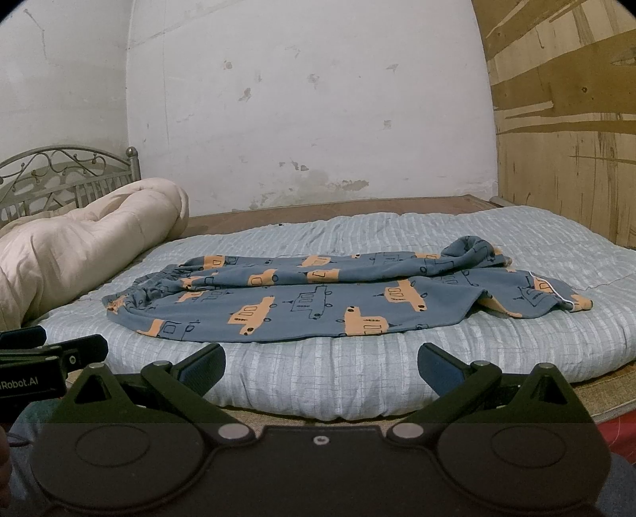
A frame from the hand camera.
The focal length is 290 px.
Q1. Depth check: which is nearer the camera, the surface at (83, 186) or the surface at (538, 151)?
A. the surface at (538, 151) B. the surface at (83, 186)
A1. A

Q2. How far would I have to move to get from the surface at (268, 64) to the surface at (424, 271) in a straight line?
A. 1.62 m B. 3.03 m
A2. A

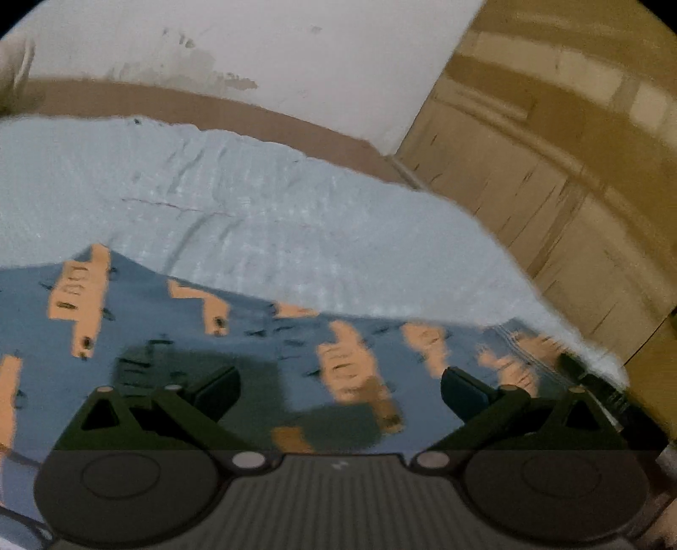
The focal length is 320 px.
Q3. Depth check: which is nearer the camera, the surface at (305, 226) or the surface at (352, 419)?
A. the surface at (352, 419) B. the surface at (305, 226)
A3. A

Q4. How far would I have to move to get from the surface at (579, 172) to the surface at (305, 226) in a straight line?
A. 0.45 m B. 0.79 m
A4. B

